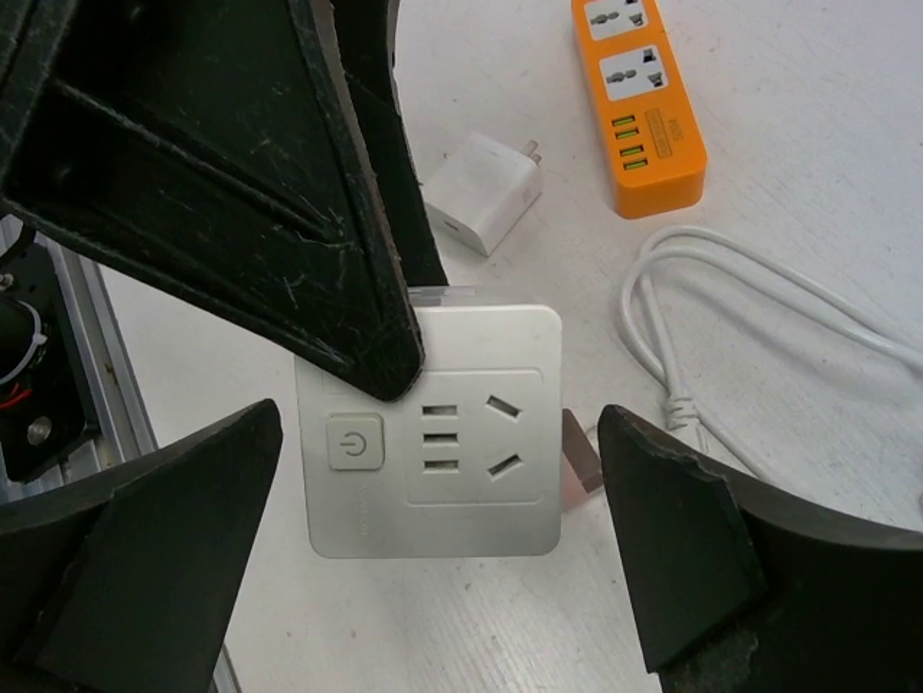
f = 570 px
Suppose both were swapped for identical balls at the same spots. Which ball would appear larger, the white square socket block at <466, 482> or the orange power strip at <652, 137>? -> the white square socket block
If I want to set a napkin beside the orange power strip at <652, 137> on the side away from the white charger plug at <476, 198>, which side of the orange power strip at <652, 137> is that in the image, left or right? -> right
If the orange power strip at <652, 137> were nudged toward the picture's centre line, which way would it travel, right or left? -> left
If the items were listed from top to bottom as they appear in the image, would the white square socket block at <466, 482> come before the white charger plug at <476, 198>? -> no
